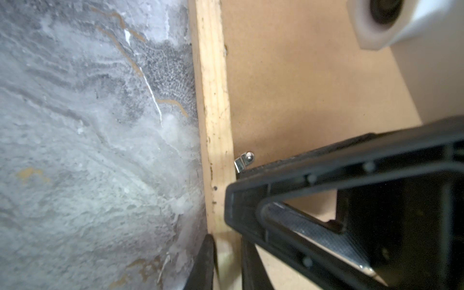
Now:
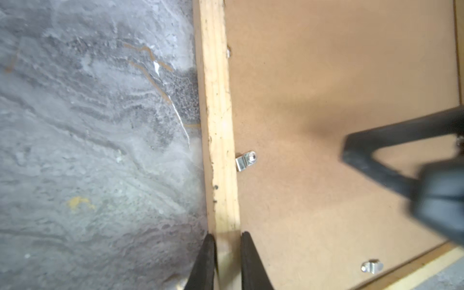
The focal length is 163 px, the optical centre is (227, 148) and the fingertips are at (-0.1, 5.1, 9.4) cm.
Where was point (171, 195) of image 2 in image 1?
[138, 174]
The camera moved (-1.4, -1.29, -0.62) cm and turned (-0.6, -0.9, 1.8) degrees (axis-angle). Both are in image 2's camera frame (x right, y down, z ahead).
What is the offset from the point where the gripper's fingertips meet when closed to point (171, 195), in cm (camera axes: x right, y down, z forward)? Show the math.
Same point in image 1: (138, 174)
Lens distortion: small
Corrected for the turn = (138, 174) rotated by (0.6, 0.9, -1.8) degrees = (142, 175)
Shift in x = 142 - 171 = -29 px
Pixels from centre = 142 - 227 = -85 px
Depth = (focal length × move right - pixels from centre × move ahead) / shift = (163 × (-1.4) - (-85) × (-0.62)) / (-29) = (-228.2 - 52.7) / (-29) = -280.9 / (-29) = 9.7 cm
Right of the camera ≈ -3.4 cm
Down from the camera ≈ 2.6 cm
Offset = (right, down, depth) - fingertips = (-3.4, 2.6, 9.7) - (-0.1, 5.1, 9.4) = (-3.3, -2.5, 0.3) cm
Would the fingertips close on that exact spot? no
